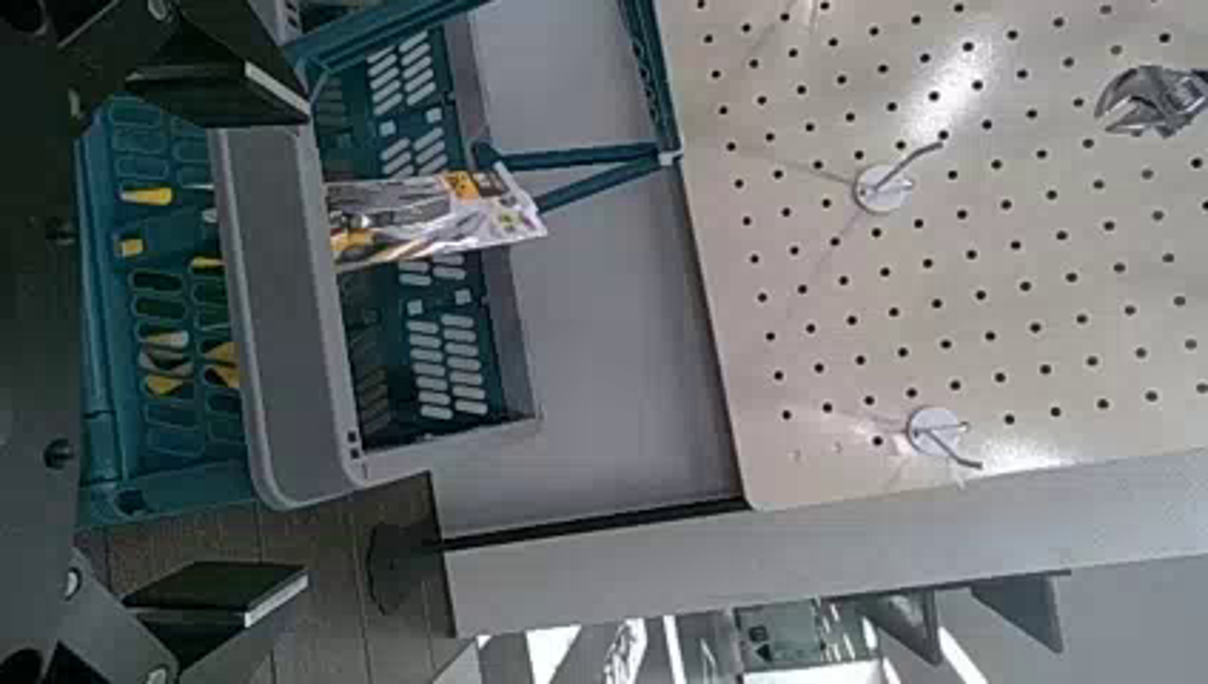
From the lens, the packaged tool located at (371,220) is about 30.1 cm away.
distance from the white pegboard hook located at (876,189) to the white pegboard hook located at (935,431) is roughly 17.5 cm
